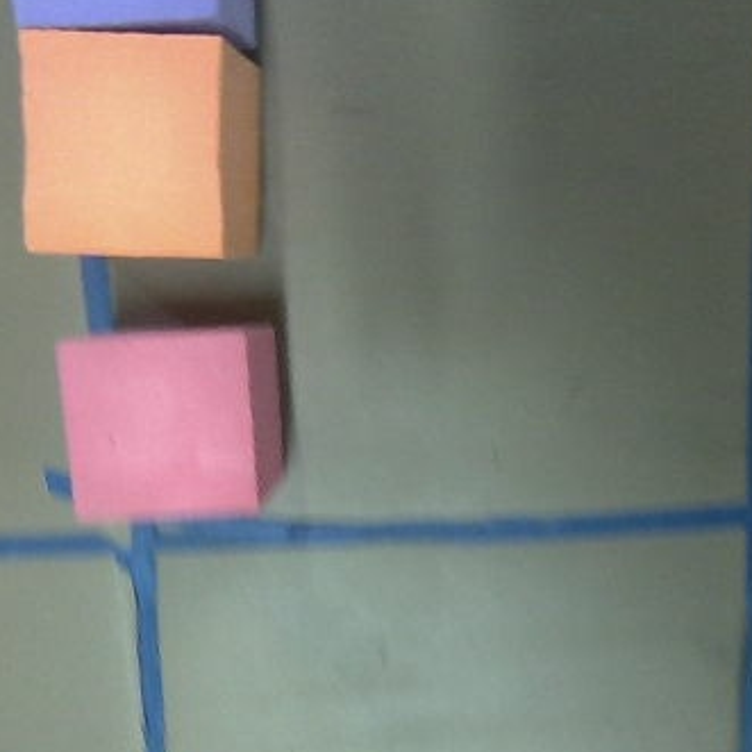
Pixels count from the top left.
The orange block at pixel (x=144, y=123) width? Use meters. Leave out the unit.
0.079

